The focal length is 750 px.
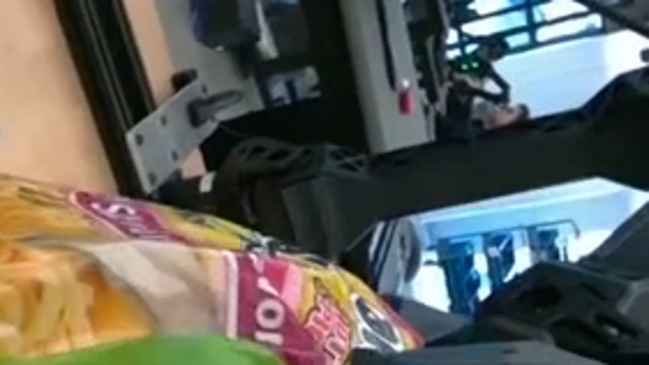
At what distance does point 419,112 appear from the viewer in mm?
1300

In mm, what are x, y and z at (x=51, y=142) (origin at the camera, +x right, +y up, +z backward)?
(-180, 27, -478)

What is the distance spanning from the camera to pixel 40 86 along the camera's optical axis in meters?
0.479

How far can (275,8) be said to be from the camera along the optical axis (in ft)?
11.468

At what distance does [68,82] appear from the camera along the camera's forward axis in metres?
0.513

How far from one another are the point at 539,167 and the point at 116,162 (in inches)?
11.72

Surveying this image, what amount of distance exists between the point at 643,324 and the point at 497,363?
20.1cm

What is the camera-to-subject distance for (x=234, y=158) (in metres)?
0.589

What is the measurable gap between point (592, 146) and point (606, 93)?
36 millimetres

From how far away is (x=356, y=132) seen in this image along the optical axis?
914 mm

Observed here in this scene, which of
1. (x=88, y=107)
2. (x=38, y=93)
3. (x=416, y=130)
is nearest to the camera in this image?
(x=38, y=93)

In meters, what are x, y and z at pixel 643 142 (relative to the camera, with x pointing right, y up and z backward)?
(0.197, 0.024, -0.509)

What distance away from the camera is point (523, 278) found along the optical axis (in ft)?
1.160

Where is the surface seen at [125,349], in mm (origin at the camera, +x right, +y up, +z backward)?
(-25, -21, -90)

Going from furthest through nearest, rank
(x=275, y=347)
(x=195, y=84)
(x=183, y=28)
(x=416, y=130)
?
(x=183, y=28) > (x=416, y=130) > (x=195, y=84) > (x=275, y=347)

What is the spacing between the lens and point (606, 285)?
0.341 meters

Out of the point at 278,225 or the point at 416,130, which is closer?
the point at 278,225

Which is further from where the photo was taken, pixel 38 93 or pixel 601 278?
pixel 38 93

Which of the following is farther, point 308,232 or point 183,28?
point 183,28

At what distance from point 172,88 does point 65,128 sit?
18.6cm

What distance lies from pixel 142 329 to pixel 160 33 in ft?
1.999

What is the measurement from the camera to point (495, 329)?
1.039ft

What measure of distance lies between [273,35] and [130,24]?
2.917 meters
